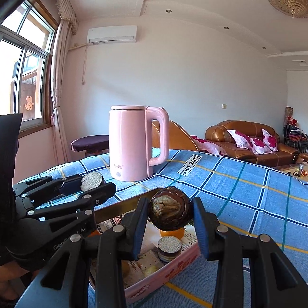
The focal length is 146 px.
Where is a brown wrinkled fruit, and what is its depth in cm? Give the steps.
Location: (171, 208)
Opposite edges: (154, 194), (185, 225)
Size in the image = sqrt((185 - 154)^2 + (225 - 194)^2) = 44 px
Physical size: about 3.5 cm
Depth = focal length * physical size / size in the image = 146 * 3.5 / 44 = 11.6 cm
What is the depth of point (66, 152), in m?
1.71
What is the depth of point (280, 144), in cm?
257.7
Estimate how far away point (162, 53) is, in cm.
190.4
